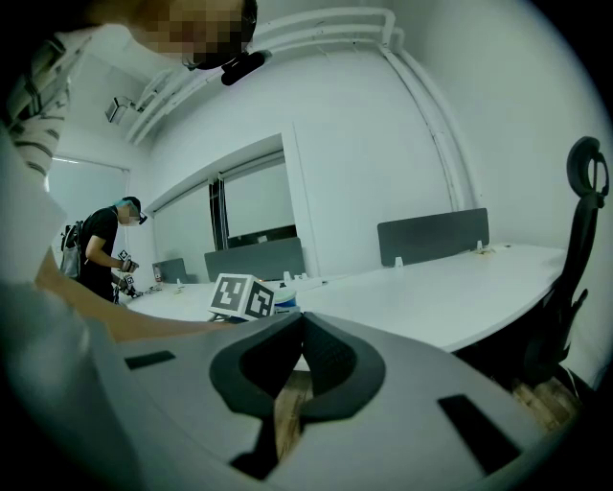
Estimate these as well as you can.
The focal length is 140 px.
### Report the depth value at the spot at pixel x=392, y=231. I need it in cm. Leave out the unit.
69.5

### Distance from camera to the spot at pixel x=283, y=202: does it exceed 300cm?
no

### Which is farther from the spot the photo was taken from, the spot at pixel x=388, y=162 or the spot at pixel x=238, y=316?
spot at pixel x=388, y=162

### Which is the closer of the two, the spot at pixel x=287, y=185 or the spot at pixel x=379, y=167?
spot at pixel x=379, y=167

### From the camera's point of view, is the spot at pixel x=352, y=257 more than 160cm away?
no

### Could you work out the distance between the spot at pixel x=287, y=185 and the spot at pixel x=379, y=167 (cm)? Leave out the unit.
67.3

